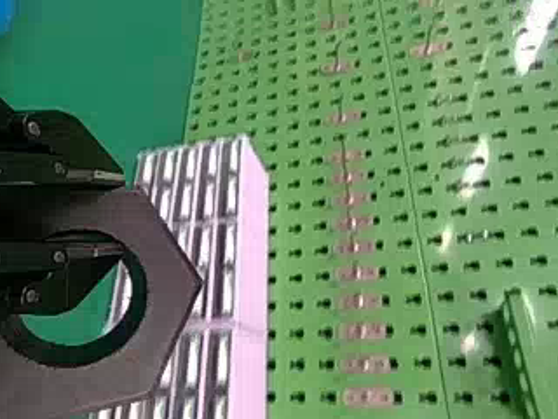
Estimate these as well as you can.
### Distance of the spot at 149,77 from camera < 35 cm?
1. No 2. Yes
1

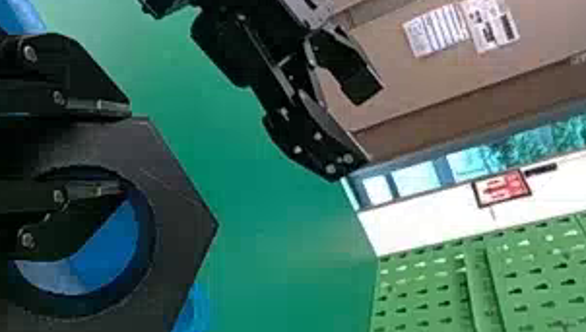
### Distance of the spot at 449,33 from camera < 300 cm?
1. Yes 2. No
1

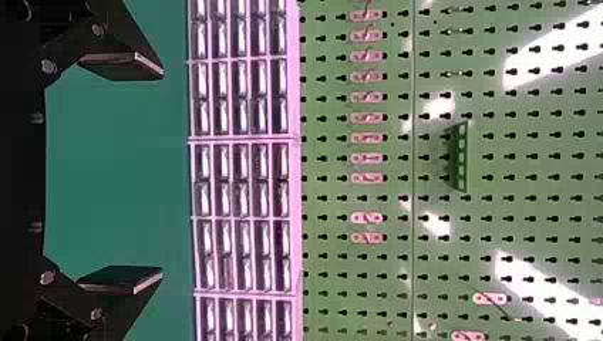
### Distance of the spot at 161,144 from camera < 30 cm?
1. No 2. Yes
1

